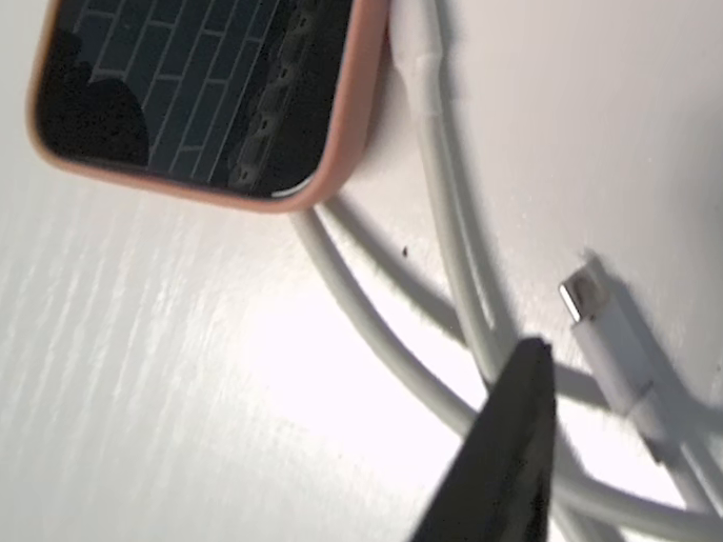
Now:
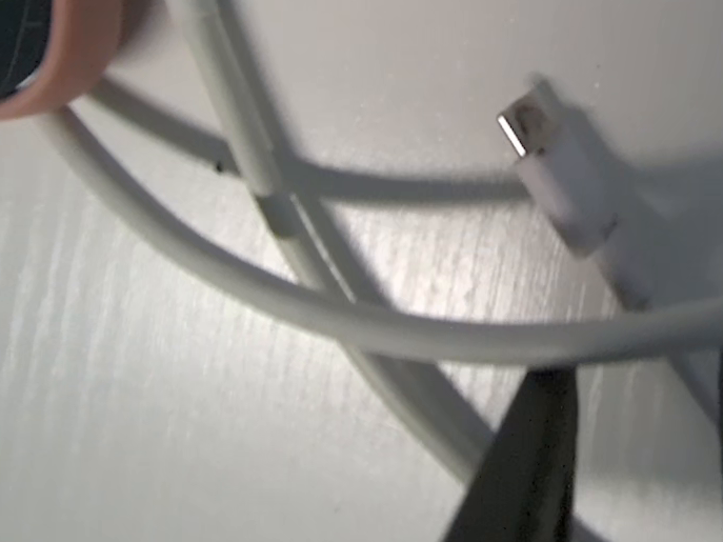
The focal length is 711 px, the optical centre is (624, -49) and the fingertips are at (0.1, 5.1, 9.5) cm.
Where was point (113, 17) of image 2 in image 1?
[361, 132]
